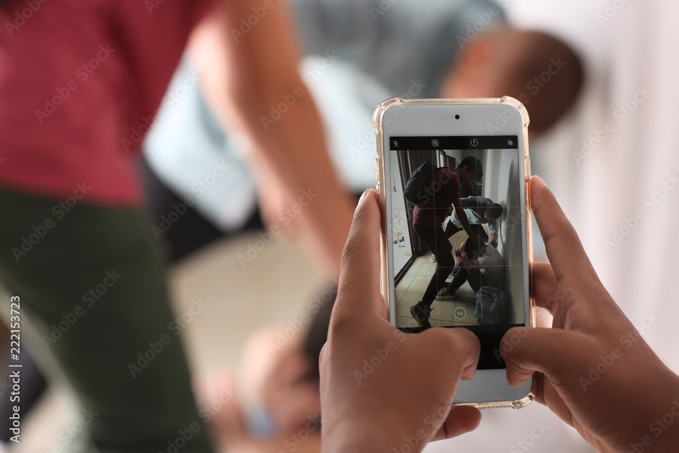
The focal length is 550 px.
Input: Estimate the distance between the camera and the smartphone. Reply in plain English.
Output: Maybe 24.9 cm.
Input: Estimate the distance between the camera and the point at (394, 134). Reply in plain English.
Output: Maybe 25.4 cm.
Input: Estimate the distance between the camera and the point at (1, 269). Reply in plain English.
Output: Maybe 32.2 cm.
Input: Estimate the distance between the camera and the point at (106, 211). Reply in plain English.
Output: Maybe 33.6 cm.
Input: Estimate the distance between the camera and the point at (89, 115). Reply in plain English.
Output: Maybe 33.8 cm.
